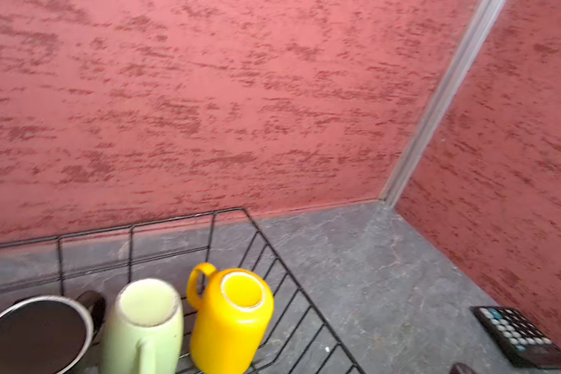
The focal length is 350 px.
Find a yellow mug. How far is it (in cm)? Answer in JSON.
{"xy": [233, 308], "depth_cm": 36.8}
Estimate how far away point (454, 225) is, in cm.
86.8
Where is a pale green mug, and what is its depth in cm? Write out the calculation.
Position in the image: (143, 332)
Edges: (102, 347), (177, 363)
Apparent span = √((177 − 102)² + (363 − 347)²) = 77 px
Actual span ≈ 7.2 cm
Distance = focal length × actual span / apparent span = 350 × 7.2 / 77 = 32.7 cm
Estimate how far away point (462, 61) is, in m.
0.807
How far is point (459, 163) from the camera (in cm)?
84.9
